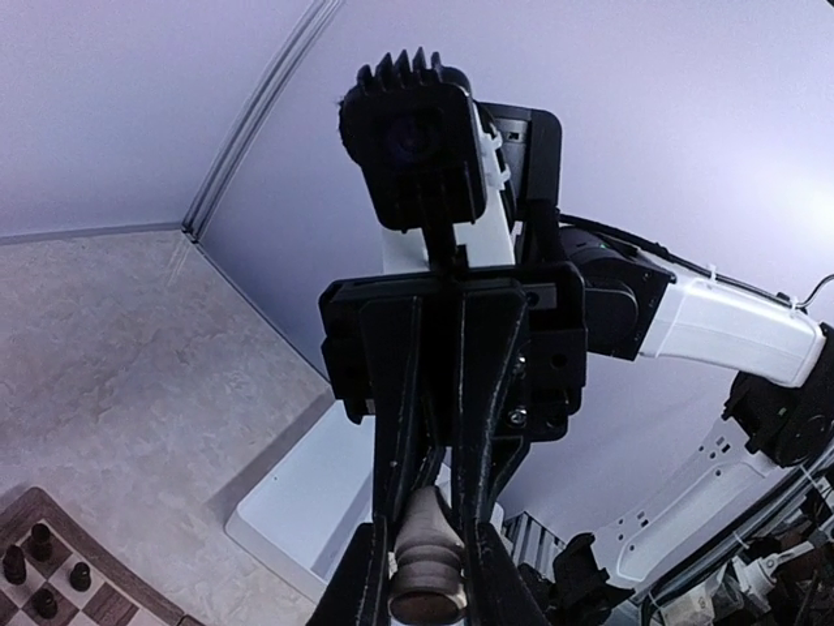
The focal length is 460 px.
1. what in-plane offset gets the end effector aligned with the small pawn at (80, 577) in the wrist cam view
No need to be exact. Say it as you would aloud.
Left: two hundred thirteen millimetres; down: one hundred forty-nine millimetres.
2. In this picture, how far from the camera is the small pawn at (80, 577)? No need to be exact. Say it as you would aloud.
Two hundred millimetres.
3. Hey, is the chessboard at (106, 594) within 600 millimetres of your fingertips right now? Reply YES or NO.
YES.
